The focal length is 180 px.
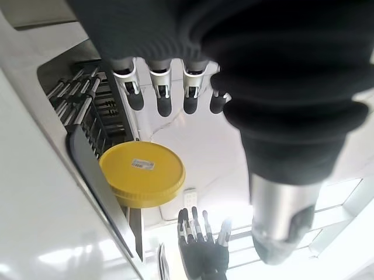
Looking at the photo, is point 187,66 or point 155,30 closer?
point 155,30

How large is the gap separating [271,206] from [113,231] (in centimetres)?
19.5

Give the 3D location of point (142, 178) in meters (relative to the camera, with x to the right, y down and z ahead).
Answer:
(-0.094, 0.059, 0.360)

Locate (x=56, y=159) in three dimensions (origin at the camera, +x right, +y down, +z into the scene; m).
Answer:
(-0.093, 0.007, 0.127)

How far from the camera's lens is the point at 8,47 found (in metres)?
0.099

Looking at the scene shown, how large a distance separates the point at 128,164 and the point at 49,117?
0.268 m

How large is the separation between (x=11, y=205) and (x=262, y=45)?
129mm

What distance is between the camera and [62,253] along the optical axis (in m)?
0.127

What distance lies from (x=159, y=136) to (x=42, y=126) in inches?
24.09

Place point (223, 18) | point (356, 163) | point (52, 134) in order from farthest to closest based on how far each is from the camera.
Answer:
point (356, 163)
point (52, 134)
point (223, 18)

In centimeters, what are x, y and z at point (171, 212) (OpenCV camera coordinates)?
(-10.6, 36.0, 102.3)

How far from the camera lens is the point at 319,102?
51 millimetres

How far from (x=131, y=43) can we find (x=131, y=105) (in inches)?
3.58

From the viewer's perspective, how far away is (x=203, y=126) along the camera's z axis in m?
0.752

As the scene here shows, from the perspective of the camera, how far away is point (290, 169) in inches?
2.53

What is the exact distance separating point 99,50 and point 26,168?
7.8 centimetres

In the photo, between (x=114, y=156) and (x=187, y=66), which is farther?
(x=114, y=156)

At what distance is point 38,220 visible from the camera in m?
0.106

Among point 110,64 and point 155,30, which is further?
point 110,64

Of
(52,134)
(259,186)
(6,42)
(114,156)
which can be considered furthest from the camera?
(114,156)

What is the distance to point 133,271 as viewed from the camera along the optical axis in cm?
26.6

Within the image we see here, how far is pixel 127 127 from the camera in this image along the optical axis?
497 millimetres

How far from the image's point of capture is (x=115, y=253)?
211 mm
